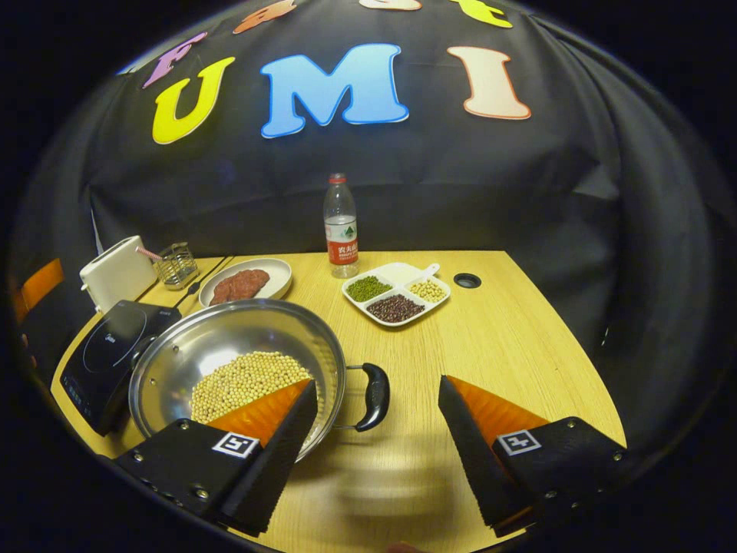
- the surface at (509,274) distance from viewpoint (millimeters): 451
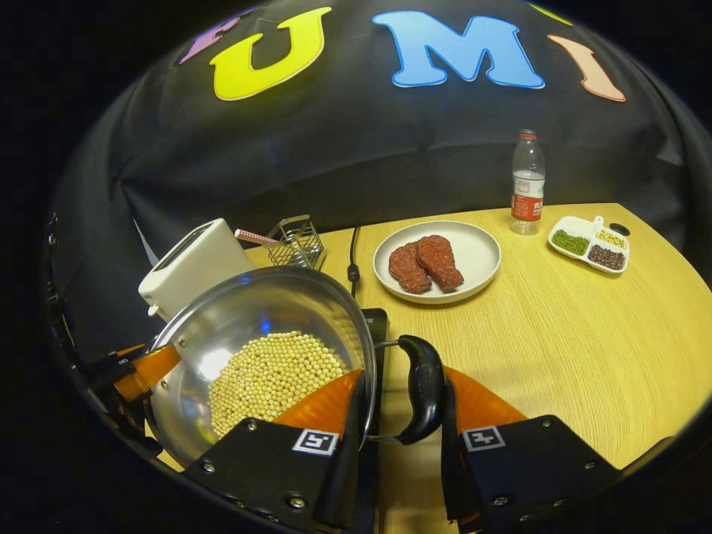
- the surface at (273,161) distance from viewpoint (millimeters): 484
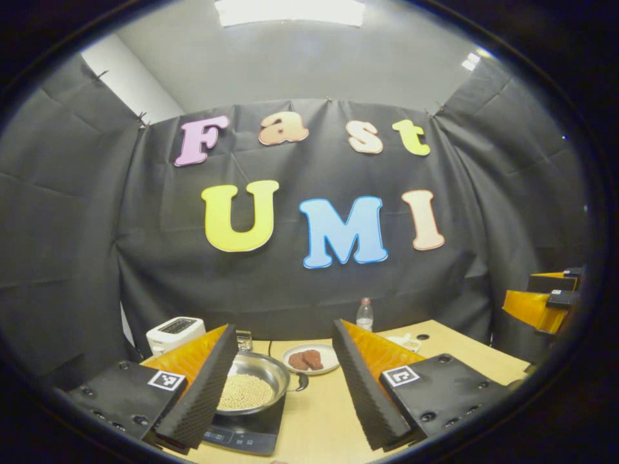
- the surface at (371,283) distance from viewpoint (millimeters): 860
